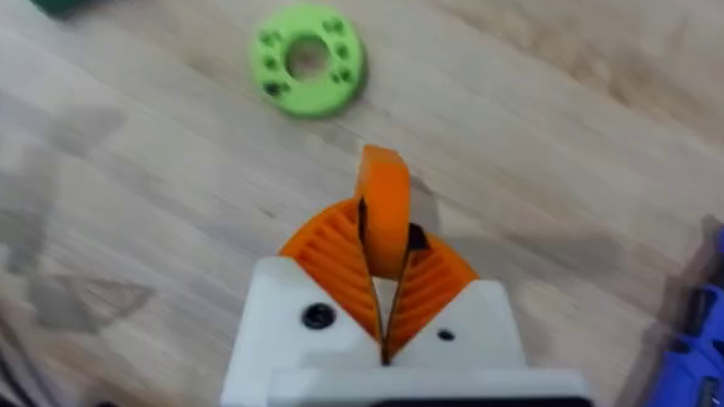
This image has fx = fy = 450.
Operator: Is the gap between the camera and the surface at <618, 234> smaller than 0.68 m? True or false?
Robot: True
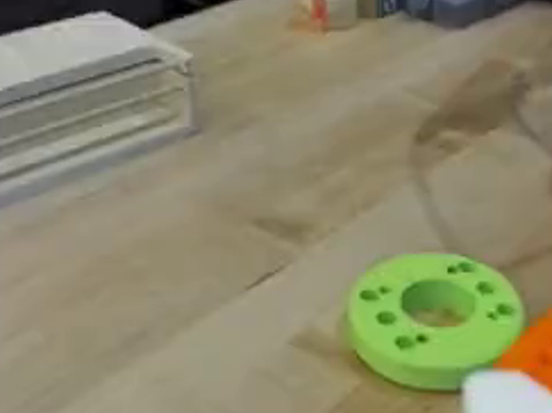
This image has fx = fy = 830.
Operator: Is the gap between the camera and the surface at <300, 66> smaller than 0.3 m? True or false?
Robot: False
